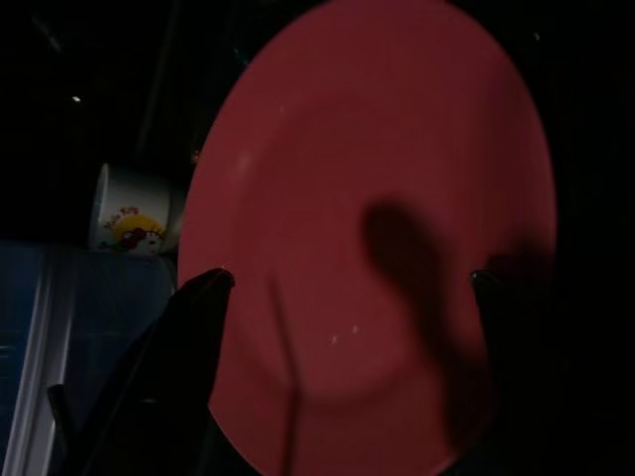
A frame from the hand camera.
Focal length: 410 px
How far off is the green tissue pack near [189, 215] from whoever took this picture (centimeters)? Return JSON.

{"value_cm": null}

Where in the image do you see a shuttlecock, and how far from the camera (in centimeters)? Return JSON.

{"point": null, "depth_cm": null}

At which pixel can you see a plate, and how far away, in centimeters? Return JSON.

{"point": [378, 199], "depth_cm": 15.8}

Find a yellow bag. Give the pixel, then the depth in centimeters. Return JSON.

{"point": null, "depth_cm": null}

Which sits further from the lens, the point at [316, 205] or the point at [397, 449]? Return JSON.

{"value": "point at [316, 205]"}

